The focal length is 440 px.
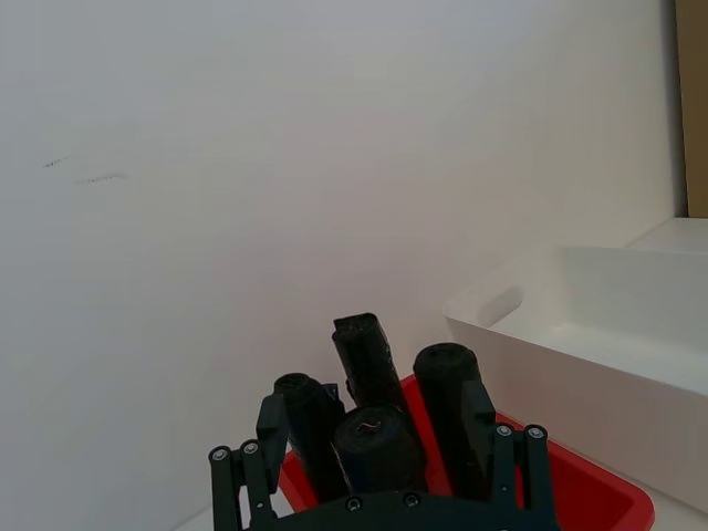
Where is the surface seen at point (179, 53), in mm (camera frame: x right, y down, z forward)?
(-164, -191, 402)

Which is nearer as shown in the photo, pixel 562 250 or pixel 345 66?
pixel 345 66

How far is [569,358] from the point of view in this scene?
1.109 feet

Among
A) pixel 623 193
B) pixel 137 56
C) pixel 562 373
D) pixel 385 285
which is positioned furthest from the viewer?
pixel 623 193

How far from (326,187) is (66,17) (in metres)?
0.272

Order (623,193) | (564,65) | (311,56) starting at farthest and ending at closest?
(623,193), (564,65), (311,56)

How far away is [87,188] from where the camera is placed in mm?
383

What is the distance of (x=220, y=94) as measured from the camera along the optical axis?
42.3 centimetres

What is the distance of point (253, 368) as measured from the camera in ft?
1.541

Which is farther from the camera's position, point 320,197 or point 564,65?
point 564,65

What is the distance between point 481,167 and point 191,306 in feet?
1.307

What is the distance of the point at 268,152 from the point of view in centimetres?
45.0

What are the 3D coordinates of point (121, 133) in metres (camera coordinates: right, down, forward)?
(-0.211, -0.113, 0.389)

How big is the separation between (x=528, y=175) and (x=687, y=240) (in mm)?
307

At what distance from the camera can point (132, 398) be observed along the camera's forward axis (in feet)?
1.372

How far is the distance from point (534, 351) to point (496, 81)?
373mm

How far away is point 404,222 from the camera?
1.754 ft

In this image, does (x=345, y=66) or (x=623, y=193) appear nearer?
(x=345, y=66)

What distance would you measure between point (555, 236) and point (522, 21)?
304 mm

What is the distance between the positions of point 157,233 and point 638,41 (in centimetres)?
76.0

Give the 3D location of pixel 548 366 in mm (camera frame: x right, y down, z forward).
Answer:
(161, 90, 362)

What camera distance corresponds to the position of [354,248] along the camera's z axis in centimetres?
50.9

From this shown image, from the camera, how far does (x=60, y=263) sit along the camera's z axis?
1.245 feet
